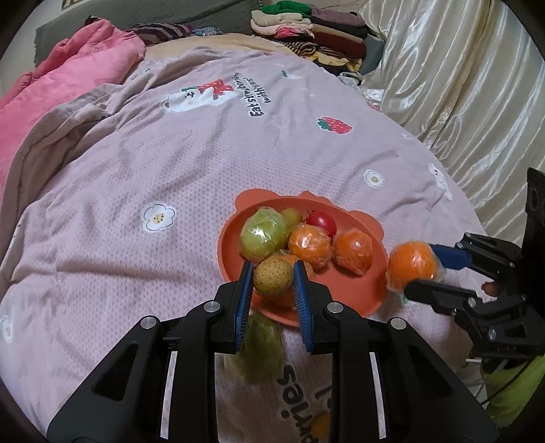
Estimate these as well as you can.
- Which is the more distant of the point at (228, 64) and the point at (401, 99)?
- The point at (401, 99) lies farther out.
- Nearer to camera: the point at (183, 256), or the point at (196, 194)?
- the point at (183, 256)
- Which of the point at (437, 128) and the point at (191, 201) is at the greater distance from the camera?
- The more distant is the point at (437, 128).
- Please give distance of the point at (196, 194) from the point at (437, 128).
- Close to 62.3 inches.
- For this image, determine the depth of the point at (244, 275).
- Somewhere near 4.0 inches.
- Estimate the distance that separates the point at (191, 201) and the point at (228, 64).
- I'd say 20.5 inches.
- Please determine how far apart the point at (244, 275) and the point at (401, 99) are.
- approx 59.9 inches
